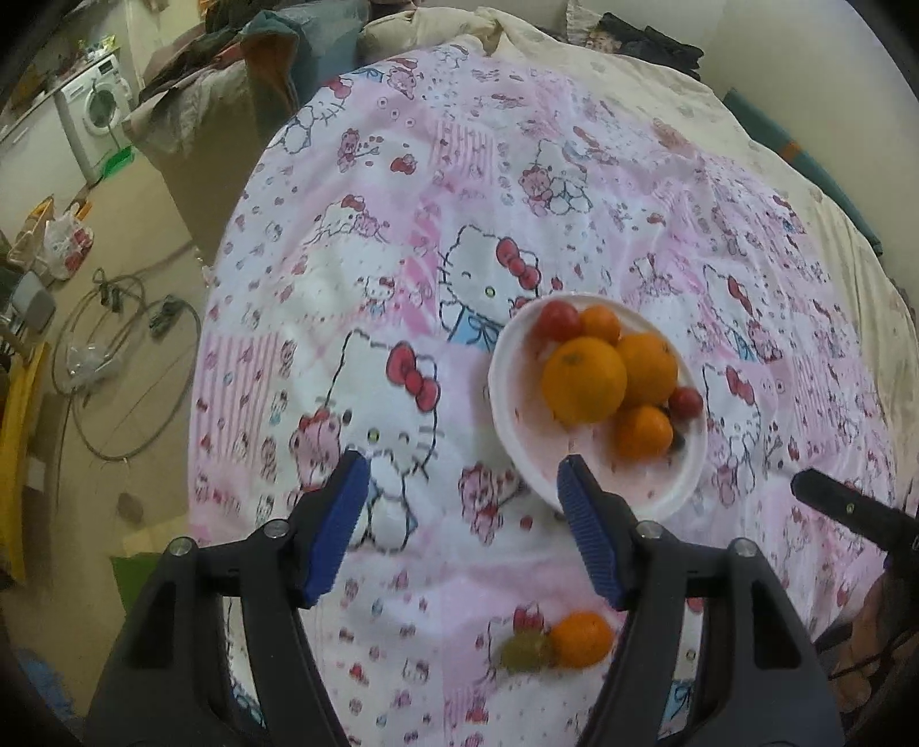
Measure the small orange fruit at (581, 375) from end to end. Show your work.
Actual size: about 6.0 cm
Endpoints: (568, 340), (598, 421)
Size in pixels = sqrt((598 - 568)^2 + (421 - 340)^2) = 86 px
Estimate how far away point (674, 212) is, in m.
0.396
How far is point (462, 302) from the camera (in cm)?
28.0
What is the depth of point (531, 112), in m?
0.406
